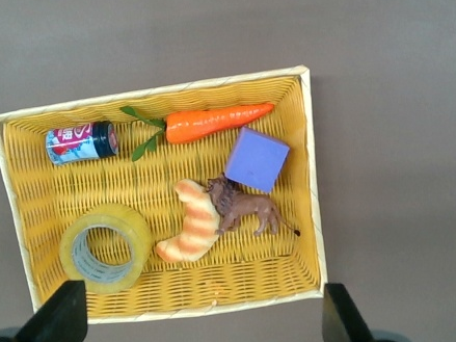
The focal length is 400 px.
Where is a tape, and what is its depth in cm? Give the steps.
Pixel: (104, 279)
Opposite edges: (60, 248), (150, 248)
Size in the image = 150 - 60 = 90 px
Real size ~ 11.6 cm
Depth = focal length * real size / size in the image = 400 * 11.6 / 90 = 51.6 cm
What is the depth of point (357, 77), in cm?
53.4
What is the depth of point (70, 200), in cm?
56.0
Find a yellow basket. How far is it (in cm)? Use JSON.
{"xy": [247, 271], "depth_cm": 54.4}
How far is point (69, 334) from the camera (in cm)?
13.4
